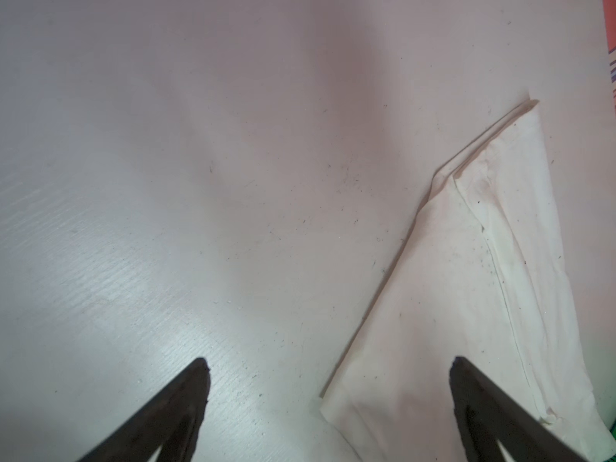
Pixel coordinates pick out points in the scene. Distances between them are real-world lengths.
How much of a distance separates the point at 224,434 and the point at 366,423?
130 millimetres

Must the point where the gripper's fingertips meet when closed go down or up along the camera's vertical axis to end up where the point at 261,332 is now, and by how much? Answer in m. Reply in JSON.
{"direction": "down", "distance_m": 0.022}

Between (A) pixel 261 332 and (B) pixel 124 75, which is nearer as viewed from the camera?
(B) pixel 124 75

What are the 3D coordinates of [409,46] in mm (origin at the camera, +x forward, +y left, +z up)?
(208, -86, 145)

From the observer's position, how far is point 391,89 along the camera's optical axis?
0.680 ft

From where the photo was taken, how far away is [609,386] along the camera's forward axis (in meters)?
0.451

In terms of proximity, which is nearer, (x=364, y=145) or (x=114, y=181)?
(x=114, y=181)

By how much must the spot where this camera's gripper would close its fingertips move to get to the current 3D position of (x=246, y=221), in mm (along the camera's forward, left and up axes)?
(90, 49, 56)

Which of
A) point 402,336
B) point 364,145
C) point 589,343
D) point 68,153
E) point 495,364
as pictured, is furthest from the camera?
point 589,343

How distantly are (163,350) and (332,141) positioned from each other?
0.179 metres

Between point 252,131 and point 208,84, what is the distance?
35mm

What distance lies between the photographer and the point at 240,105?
173 millimetres

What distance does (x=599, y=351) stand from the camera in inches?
16.35

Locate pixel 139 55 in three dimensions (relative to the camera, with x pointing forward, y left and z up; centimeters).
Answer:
(15.3, 9.3, 9.2)

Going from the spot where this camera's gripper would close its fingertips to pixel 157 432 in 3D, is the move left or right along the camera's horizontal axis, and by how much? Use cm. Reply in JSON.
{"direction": "left", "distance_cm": 4.6}

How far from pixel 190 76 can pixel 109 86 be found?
41mm

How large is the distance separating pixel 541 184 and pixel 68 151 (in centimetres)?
43.9

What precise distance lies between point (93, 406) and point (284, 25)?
0.255 metres

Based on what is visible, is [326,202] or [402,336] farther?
[402,336]

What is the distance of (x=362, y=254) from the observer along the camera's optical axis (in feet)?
0.720

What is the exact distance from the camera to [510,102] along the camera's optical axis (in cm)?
25.7

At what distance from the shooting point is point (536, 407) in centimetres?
35.1

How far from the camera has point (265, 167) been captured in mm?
183

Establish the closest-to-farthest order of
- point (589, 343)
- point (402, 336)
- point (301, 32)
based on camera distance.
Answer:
1. point (301, 32)
2. point (402, 336)
3. point (589, 343)

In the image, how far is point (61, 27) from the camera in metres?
0.141

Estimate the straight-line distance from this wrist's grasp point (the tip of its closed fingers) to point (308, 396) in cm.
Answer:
15.0

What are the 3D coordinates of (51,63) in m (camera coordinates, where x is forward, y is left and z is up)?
(0.142, 0.129, 0.079)
